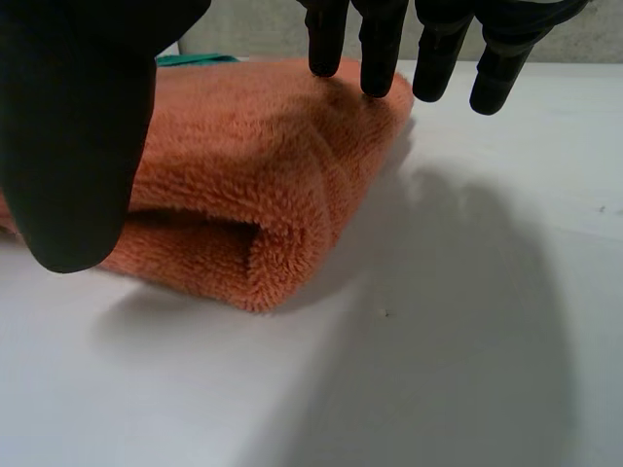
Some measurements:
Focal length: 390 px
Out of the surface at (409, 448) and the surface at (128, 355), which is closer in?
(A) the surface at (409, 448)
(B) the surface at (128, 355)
(A)
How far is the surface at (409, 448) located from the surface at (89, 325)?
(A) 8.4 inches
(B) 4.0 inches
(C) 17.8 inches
(B)
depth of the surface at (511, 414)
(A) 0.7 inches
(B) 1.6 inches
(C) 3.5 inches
(C)
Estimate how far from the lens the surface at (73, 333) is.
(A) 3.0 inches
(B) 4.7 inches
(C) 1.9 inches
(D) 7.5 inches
(B)
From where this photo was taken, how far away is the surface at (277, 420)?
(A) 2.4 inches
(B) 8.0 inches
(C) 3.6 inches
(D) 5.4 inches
(C)
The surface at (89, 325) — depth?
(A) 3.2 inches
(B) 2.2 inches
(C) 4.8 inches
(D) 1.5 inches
(C)
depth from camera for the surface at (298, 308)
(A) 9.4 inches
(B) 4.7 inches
(B)
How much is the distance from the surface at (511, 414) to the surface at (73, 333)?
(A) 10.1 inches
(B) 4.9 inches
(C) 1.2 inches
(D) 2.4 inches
(B)
